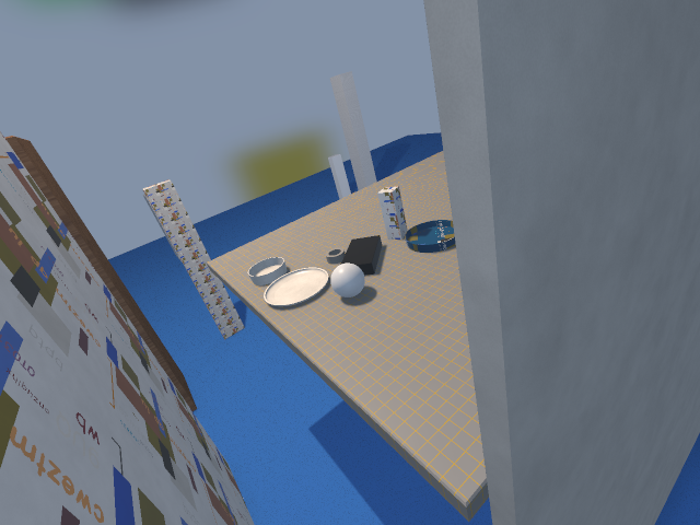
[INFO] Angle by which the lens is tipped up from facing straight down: 64°
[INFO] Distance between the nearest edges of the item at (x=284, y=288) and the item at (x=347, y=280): 0.038 metres
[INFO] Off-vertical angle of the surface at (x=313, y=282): 89°
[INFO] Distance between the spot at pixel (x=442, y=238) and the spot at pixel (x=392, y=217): 0.130 metres
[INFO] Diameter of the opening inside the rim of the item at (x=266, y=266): 0.089 metres
